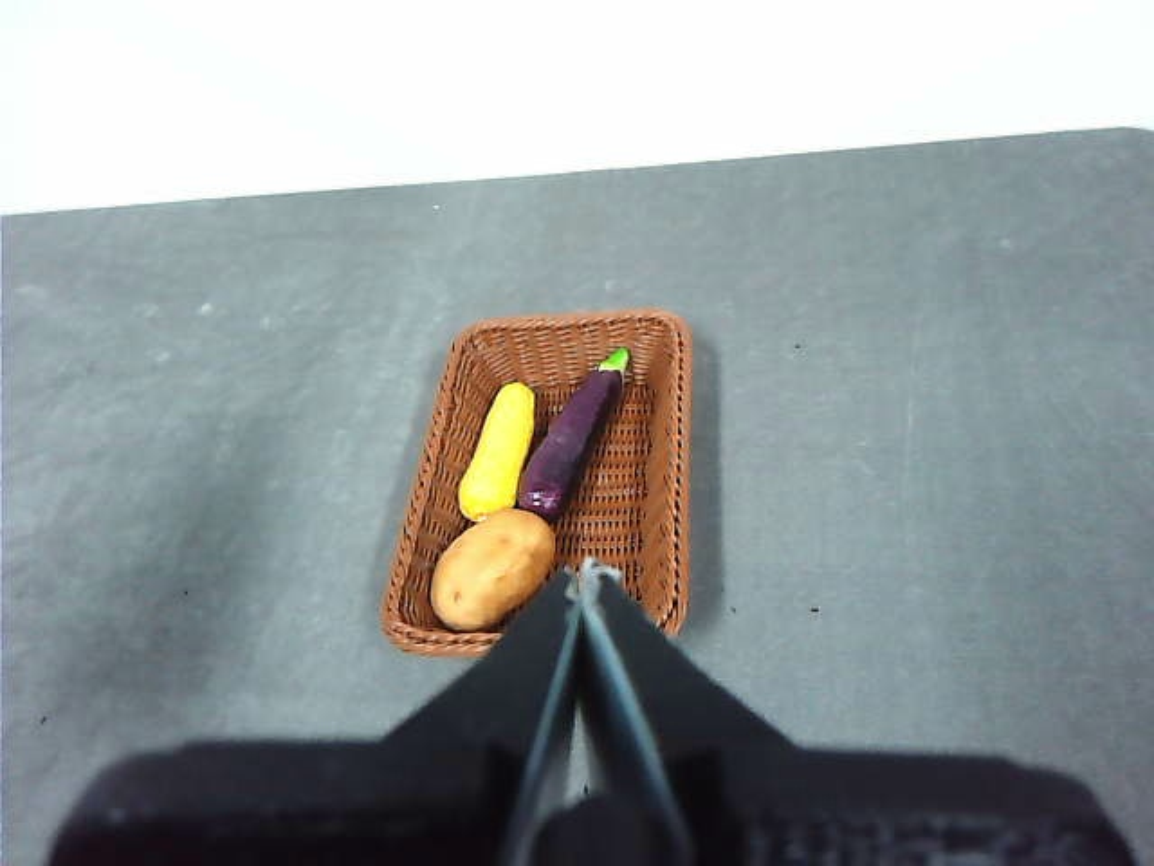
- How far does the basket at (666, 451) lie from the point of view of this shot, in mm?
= 570
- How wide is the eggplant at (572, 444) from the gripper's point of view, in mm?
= 36
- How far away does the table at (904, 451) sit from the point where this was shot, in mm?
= 606
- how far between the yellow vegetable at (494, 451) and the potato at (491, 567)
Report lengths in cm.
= 10.1
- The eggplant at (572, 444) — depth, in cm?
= 59.0
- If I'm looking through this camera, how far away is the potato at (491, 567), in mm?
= 516
